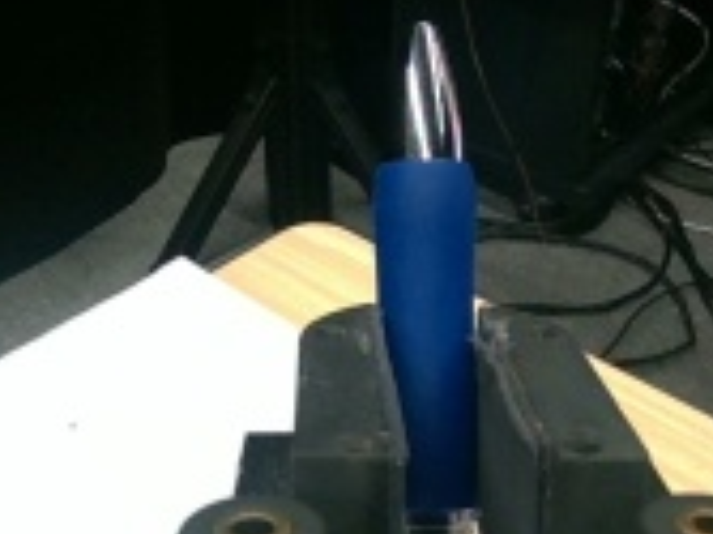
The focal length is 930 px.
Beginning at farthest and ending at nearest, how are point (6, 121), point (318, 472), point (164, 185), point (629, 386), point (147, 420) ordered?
1. point (164, 185)
2. point (6, 121)
3. point (629, 386)
4. point (147, 420)
5. point (318, 472)

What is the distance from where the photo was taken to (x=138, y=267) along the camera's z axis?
4.824 feet

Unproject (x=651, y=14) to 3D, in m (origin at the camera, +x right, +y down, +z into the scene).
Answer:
(0.501, -0.427, 1.619)

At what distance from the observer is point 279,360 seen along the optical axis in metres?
0.41

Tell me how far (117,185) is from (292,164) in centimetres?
26.4

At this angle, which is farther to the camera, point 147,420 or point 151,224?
point 151,224

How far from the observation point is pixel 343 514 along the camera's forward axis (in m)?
0.07

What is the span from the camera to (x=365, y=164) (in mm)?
1385

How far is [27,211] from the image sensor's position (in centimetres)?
126.9

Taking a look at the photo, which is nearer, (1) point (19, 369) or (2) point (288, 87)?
(1) point (19, 369)

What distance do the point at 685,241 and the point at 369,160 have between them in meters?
0.56

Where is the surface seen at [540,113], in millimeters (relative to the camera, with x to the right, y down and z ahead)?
(279, -231, 1436)

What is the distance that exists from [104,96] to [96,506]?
3.382 feet

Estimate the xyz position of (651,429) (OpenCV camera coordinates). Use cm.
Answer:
(12.5, 7.0, 39.3)

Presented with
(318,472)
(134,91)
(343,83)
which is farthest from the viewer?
(343,83)

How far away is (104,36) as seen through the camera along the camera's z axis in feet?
4.11

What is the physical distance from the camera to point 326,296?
1.550 feet

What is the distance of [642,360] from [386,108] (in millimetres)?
557

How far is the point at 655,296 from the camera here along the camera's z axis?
1440 mm

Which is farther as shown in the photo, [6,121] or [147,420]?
[6,121]

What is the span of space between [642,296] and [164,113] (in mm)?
774

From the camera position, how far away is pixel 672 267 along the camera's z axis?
4.918ft

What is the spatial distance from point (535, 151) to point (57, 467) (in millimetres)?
1218
